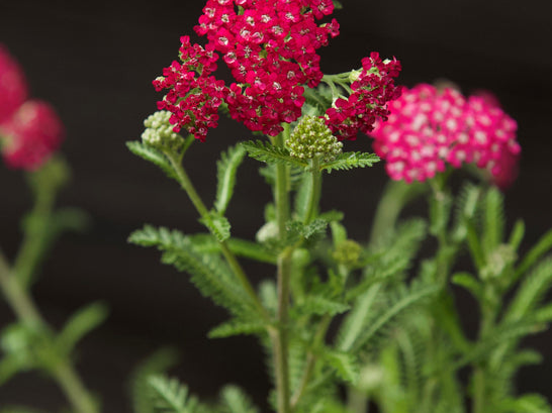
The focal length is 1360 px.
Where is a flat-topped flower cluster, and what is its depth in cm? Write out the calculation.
Location: (266, 62)
Edge pixels: (179, 52), (393, 78)
Size in the image = sqrt((393 - 179)^2 + (78 - 52)^2) = 216 px
Actual size: about 5.7 cm
Distance = focal length * actual size / size in the image = 1360 * 5.7 / 216 = 35.9 cm
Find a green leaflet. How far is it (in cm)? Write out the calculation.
Location: (198, 269)
Edge pixels: (145, 226), (258, 316)
Size in the image = sqrt((258 - 145)^2 + (316 - 226)^2) = 144 px
Actual size: about 4.3 cm
Distance = focal length * actual size / size in the image = 1360 * 4.3 / 144 = 40.6 cm
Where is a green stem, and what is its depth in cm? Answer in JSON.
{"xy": [281, 303], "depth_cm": 39.7}
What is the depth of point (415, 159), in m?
0.426
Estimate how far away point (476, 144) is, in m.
0.424
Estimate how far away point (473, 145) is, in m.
0.425
